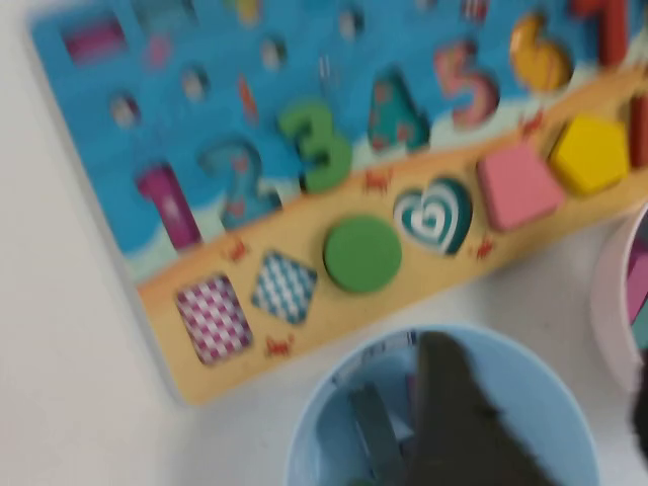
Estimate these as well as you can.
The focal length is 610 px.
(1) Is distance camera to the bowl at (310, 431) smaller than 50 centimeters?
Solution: yes
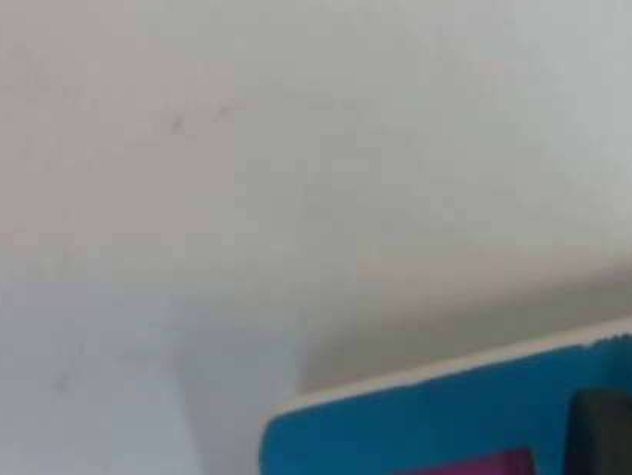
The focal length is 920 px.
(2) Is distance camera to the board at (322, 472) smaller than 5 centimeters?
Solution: no
